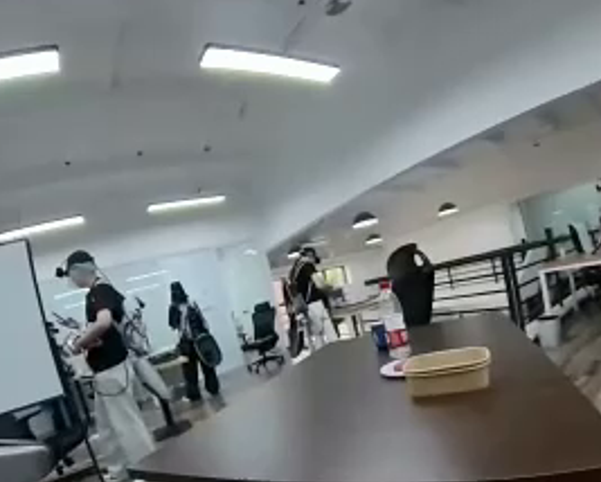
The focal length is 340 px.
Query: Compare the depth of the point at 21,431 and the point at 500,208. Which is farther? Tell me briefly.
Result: The point at 500,208 is the farther one.
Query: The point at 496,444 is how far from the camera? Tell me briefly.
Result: It's about 0.34 m away.
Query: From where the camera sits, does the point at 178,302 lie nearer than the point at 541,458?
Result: no
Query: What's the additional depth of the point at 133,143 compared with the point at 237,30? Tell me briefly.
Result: The gap is 1.28 m.
